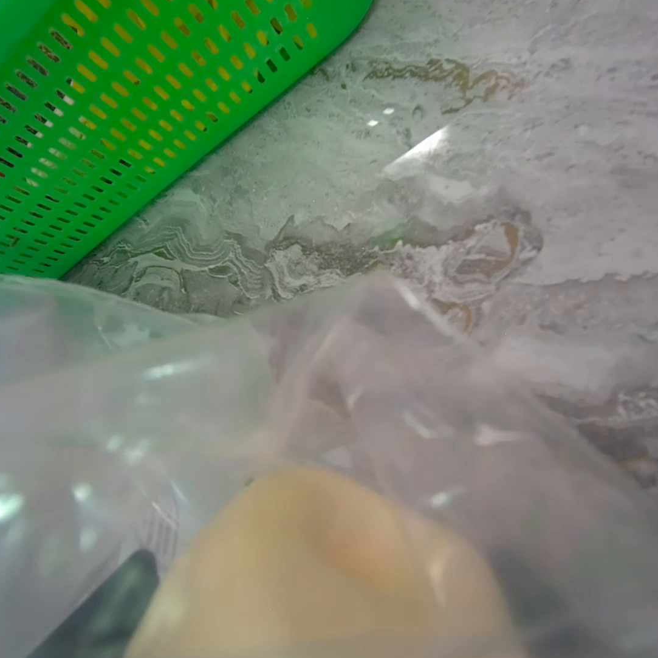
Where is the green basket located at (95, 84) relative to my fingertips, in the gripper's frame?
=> Left 9.2 centimeters, up 10.1 centimeters, forward 12.9 centimeters.
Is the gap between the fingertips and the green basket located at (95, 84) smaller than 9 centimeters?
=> Nope.
